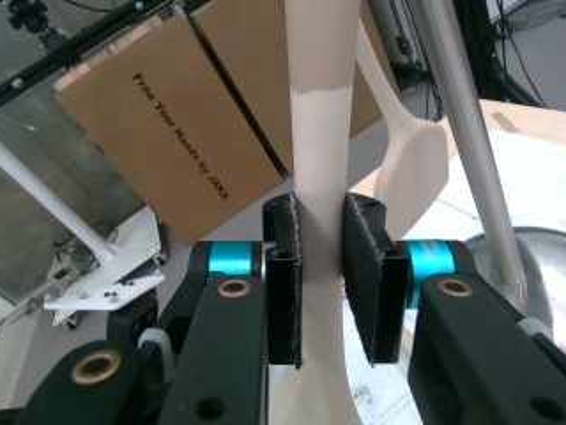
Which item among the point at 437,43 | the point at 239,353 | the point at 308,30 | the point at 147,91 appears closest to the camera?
the point at 239,353

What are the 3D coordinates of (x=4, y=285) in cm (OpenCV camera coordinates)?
(-186.4, 49.1, 254.5)

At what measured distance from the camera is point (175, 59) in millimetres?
1645

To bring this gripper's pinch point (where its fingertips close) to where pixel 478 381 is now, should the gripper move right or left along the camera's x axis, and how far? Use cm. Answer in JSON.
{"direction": "right", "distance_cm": 1.6}

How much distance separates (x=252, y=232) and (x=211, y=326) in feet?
5.967

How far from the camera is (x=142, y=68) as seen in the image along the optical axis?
1.616 m

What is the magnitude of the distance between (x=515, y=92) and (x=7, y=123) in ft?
8.372

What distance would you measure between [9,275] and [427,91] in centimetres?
282.5

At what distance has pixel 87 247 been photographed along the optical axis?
2.260 m

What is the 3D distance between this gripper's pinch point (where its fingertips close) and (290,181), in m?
1.942

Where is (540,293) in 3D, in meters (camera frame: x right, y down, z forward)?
(0.206, 0.064, 0.306)

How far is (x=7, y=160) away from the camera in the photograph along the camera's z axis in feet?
6.041

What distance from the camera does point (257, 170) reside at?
6.500 ft

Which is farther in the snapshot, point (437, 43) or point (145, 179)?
point (145, 179)

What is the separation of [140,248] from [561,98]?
81.59 inches

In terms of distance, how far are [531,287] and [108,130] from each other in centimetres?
174.4

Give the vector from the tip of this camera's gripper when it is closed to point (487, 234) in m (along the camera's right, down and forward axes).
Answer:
(0.142, 0.010, 0.171)

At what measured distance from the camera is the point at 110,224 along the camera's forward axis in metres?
2.664

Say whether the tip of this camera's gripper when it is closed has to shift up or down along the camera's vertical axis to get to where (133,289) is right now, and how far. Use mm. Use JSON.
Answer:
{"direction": "down", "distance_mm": 58}

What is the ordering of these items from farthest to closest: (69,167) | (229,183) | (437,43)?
(69,167), (229,183), (437,43)

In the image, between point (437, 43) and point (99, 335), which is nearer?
point (437, 43)

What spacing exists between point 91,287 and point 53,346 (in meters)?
0.339

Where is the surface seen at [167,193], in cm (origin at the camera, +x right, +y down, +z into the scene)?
(-56.5, -9.1, 187.1)

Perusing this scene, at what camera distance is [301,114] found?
3.50 inches

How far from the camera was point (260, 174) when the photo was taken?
78.65 inches

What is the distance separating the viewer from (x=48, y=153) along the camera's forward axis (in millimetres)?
2357

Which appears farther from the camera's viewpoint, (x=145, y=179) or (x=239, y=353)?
(x=145, y=179)
